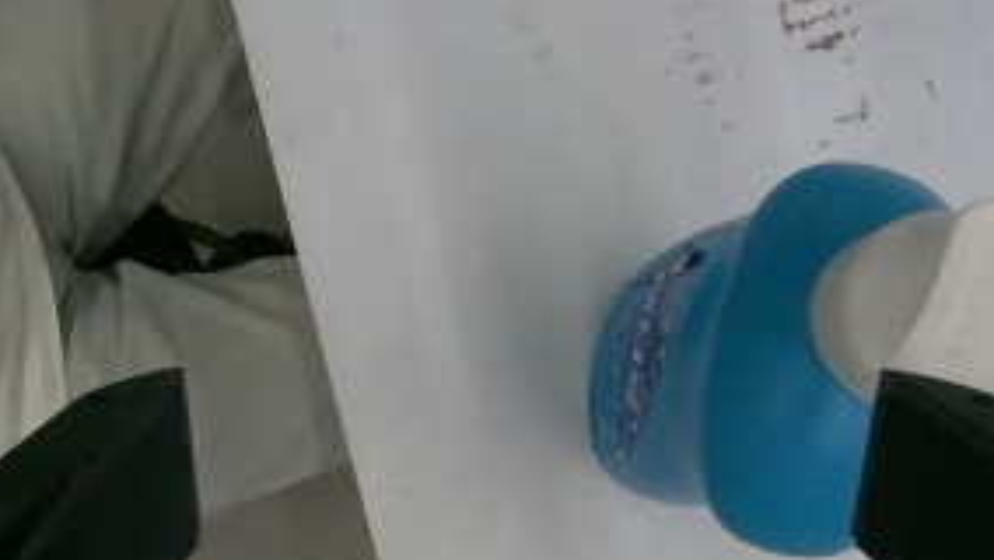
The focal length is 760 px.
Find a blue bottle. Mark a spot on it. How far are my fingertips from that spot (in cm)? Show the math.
Where the fingertips would meet: at (514, 404), depth ≈ 11.2 cm
Blue bottle: at (726, 421), depth ≈ 15.4 cm
Ahead = object depth − fingertip depth = 15.4 − 11.2 = 4.2 cm
Right of the fingertips ≈ 4.6 cm
Down from the fingertips ≈ 0.6 cm
Total distance = √(ahead² + right² + down²) = √(4.2² + 4.6² + 0.6²) = 6.3 cm
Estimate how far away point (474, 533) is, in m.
0.310
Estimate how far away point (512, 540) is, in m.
0.309
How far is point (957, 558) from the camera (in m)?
0.082
